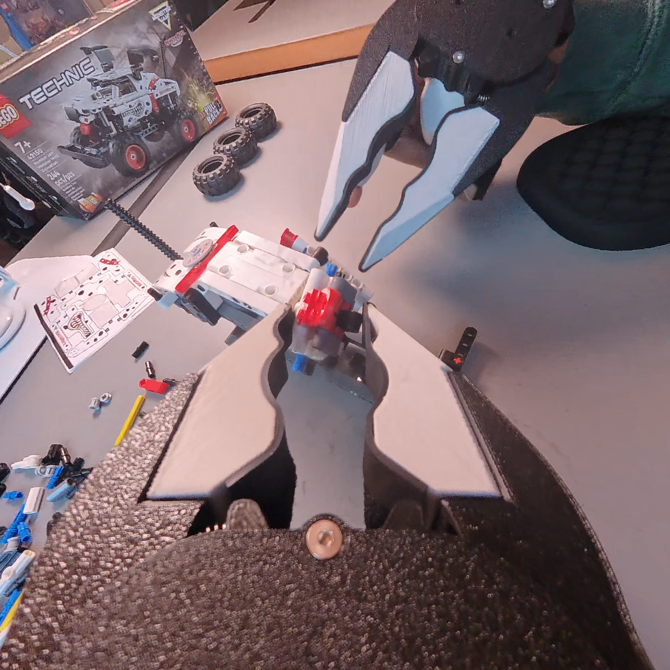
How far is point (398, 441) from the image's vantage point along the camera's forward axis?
0.241 ft

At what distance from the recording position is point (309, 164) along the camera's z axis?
1.209ft

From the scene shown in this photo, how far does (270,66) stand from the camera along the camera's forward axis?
1.762ft

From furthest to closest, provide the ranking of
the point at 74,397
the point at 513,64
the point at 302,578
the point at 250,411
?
the point at 74,397 → the point at 513,64 → the point at 250,411 → the point at 302,578

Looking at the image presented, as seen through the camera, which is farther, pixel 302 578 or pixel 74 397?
pixel 74 397

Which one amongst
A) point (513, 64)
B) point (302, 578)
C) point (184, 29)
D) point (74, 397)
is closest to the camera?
point (302, 578)

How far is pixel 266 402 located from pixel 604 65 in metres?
0.301

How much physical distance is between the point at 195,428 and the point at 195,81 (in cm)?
54.6

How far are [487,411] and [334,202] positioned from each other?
0.149 metres

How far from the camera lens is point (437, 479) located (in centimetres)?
6.5

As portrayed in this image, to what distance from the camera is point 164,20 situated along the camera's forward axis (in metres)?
0.390

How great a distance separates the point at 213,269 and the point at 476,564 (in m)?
0.168

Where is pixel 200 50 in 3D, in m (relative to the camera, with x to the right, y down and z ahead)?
(-0.256, -0.536, 0.601)

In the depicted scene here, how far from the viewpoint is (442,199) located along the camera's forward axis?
0.573ft

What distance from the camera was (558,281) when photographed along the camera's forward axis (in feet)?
0.707

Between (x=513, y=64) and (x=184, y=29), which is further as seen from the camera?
(x=184, y=29)

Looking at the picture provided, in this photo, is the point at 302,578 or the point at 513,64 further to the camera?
the point at 513,64

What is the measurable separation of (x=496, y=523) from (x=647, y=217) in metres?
0.250

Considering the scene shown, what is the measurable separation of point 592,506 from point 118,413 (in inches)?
12.29

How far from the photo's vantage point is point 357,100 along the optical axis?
176mm

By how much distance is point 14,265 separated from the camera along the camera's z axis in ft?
1.329

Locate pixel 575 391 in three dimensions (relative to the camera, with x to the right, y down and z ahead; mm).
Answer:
(136, 33, 176)

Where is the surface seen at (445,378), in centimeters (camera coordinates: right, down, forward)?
(3.3, 1.3, 9.3)
